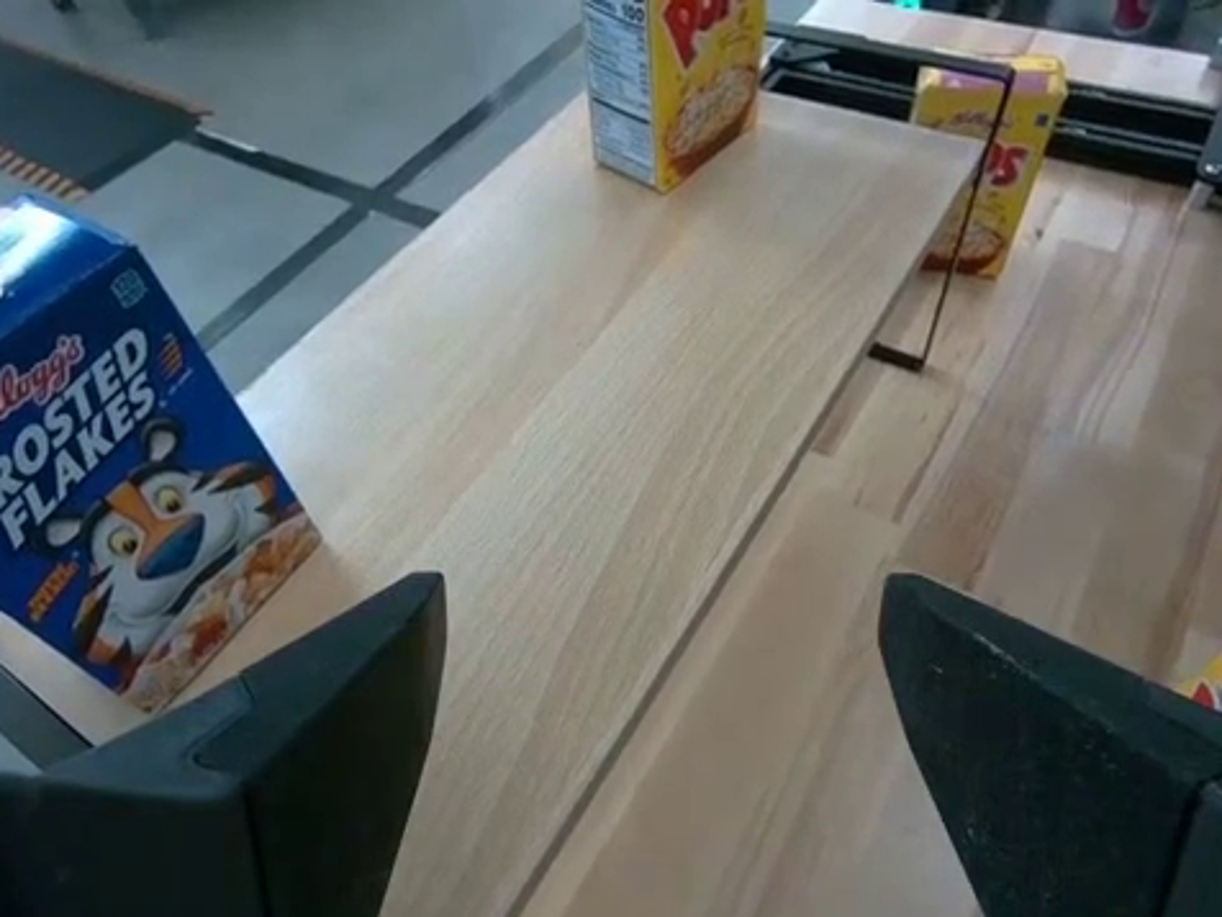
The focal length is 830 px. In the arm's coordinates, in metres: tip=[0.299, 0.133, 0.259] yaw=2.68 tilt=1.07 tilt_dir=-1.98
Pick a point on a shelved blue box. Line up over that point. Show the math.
Shelved blue box: pixel (68, 450)
Spot straight below the gripper: below the image
Offset right in the image ~ -0.133 m
Offset up in the image ~ 0.068 m
Image right, in the arm's axes = (cos(yaw), sin(yaw)) = (cos(2.68), sin(2.68)) = (-0.895, 0.445)
Image up, in the arm's axes = (-sin(yaw), cos(yaw)) = (-0.445, -0.895)
Move = offset right * image right + offset up * image up = -0.133 * (-0.895, 0.445) + 0.068 * (-0.445, -0.895) = (0.089, -0.120) m
Goal = tip + move = (0.299, 0.133) + (0.089, -0.120) = (0.388, 0.013) m
Length of the move = sqrt(0.089**2 + (-0.120)**2) = 0.149 m
Lined up before the move (within 0.02 m)? 0.149 >= 0.02, so no
